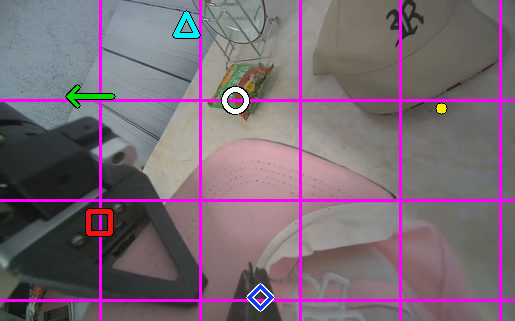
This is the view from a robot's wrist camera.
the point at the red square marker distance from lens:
9.0 cm
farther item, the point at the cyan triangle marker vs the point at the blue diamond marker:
The point at the cyan triangle marker
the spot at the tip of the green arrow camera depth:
48.1 cm
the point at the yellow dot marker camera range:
24.2 cm
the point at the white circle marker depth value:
40.6 cm
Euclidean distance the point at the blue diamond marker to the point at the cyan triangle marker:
72.0 cm
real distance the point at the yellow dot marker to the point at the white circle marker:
34.3 cm
